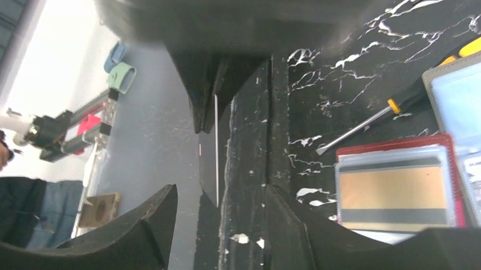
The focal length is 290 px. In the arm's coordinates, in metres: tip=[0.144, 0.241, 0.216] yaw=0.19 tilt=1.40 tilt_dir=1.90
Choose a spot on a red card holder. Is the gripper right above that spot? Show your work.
Red card holder: pixel (440, 139)
Where the gripper would land: (347, 240)
Error right in the image ≈ 0.103 m
Error up in the image ≈ 0.070 m
Image right, in the arm's axes = (cos(yaw), sin(yaw)) = (cos(0.19), sin(0.19)) = (0.982, 0.189)
Image up, in the arm's axes = (-sin(yaw), cos(yaw)) = (-0.189, 0.982)
Move = error right × image right + error up × image up = 0.103 × (0.982, 0.189) + 0.070 × (-0.189, 0.982) = (0.088, 0.088) m
New position = tip + move = (0.144, 0.241) + (0.088, 0.088) = (0.232, 0.329) m
Length of the move = √(0.088² + 0.088²) = 0.124 m
Lined up (within 0.02 m)? 0.124 ≥ 0.02, so no
